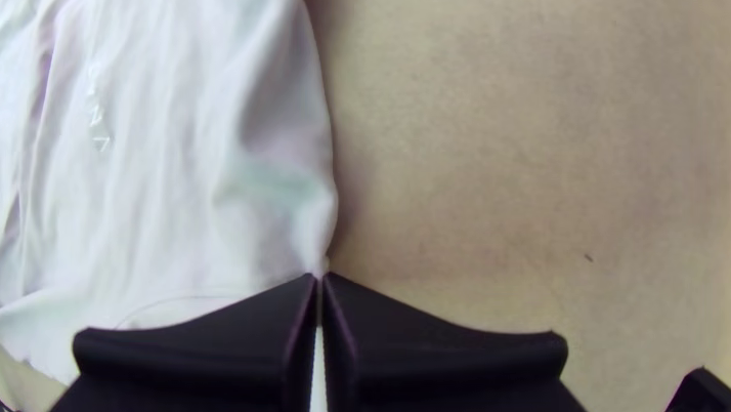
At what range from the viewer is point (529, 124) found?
10.2 cm

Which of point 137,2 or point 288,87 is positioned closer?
point 288,87

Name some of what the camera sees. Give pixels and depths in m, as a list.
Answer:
- shirt (169, 161): 0.134 m

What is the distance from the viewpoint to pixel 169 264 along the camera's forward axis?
13.8 cm

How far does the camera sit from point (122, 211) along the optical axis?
144 millimetres

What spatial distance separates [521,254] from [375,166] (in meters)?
0.057

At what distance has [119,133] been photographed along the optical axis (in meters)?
0.140

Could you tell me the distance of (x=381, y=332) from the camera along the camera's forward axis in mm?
55

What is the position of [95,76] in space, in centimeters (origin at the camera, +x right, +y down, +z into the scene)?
(-14.7, -7.1, 14.2)

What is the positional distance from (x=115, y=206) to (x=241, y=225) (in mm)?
87

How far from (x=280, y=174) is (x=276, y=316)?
5.8 cm

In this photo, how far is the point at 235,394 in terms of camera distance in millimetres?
36

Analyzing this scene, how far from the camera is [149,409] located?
0.032 meters

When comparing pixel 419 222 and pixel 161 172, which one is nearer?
pixel 419 222

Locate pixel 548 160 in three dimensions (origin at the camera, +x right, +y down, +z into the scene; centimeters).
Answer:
(5.9, -1.4, 10.1)

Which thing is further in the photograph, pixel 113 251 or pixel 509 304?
pixel 113 251

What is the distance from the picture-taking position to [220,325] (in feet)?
0.180

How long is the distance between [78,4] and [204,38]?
0.141 m
